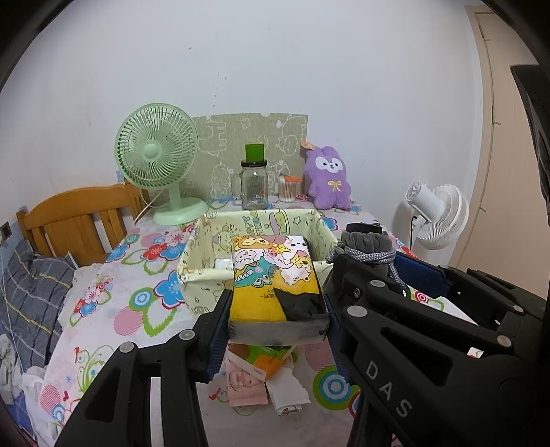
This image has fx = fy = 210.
Q: Given point (329, 67) and point (234, 294), return the one farther from the camera.
A: Point (329, 67) is the farther one.
Q: If you measured from the camera, would point (410, 314) or point (397, 266) be closer?
A: Should be point (410, 314).
Q: how far away is point (158, 317) from the camera in this shot
Give it in cm.
A: 26.4 cm or so.
Q: Would point (269, 189) be more than 100 cm from the camera in this shot? Write 1 for yes and 0 for no.
A: 0
Q: Can you tell how far point (163, 99) is from the camera? Give it in cm.
A: Approximately 49.1 cm.
